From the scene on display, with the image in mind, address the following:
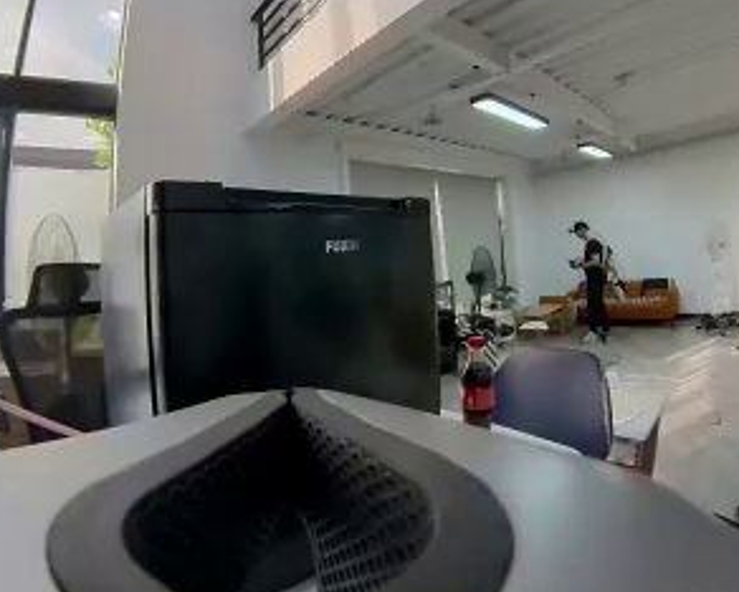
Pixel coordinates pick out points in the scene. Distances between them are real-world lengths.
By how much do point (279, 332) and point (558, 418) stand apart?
87.6cm

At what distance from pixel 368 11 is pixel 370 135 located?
88.54 inches

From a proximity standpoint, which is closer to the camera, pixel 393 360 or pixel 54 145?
pixel 393 360

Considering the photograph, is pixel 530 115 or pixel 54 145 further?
pixel 530 115

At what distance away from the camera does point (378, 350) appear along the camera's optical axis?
48.6 centimetres

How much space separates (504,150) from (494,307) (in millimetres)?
2146

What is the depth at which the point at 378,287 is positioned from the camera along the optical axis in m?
0.481

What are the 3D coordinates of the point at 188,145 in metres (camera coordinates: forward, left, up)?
(2.787, 1.517, 1.243)

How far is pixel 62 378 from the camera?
94.7cm

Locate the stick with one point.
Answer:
[41,421]

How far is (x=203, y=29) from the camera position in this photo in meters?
2.716

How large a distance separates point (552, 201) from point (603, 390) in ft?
17.820

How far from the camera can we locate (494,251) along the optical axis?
5732mm

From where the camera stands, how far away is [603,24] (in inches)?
80.11

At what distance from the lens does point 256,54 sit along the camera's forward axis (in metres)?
3.075

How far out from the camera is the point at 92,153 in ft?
8.112

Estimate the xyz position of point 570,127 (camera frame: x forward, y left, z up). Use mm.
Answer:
(4142, -2489, 1878)

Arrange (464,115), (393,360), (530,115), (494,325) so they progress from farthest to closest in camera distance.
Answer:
(494,325)
(464,115)
(530,115)
(393,360)
